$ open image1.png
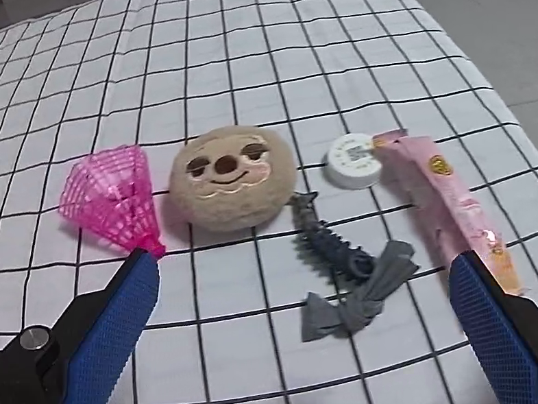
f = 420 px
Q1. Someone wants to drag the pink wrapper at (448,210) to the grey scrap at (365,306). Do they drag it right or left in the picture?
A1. left

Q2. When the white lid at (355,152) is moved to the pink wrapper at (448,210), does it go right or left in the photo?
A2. right

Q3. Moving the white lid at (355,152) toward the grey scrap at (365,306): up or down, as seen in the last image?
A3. down

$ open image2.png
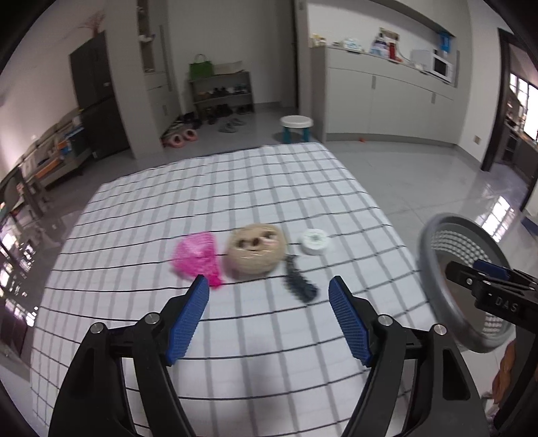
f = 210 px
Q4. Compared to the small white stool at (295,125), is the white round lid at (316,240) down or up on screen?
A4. down

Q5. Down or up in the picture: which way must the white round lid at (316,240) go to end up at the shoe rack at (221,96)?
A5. up

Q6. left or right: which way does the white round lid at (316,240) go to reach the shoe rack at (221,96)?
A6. left

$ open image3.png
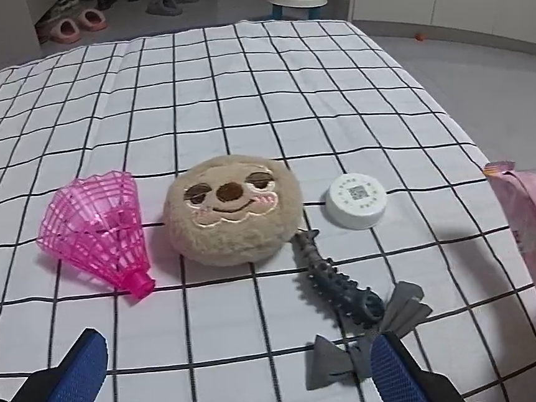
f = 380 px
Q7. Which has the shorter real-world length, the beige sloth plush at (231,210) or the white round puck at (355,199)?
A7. the white round puck

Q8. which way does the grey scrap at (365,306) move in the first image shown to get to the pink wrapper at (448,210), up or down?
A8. up

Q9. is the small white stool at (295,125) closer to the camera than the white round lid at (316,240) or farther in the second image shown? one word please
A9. farther

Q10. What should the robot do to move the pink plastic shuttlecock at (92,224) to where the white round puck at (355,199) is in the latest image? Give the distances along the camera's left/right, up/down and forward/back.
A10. 0.150 m right, 0.016 m up, 0.034 m forward

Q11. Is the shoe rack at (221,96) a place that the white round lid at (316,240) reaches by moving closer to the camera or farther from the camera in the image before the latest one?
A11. farther

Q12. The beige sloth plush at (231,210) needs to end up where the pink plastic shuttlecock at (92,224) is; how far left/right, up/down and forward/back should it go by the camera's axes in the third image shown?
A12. 0.074 m left, 0.006 m down, 0.005 m forward

